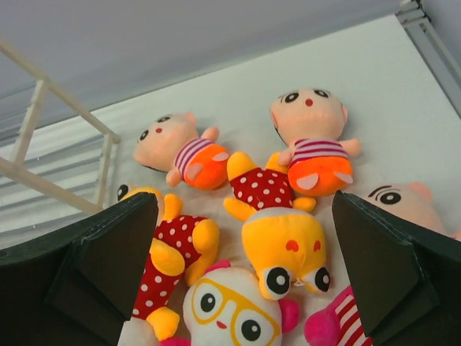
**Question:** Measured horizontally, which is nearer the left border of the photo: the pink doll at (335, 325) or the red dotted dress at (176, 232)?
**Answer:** The red dotted dress.

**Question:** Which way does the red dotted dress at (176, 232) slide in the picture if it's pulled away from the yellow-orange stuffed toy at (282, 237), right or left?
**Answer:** Left.

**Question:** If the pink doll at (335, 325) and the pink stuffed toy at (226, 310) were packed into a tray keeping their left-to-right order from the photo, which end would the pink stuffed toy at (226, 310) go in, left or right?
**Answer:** Left.

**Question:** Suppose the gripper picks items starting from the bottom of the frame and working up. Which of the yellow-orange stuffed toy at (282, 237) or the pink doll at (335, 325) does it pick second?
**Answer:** The yellow-orange stuffed toy.

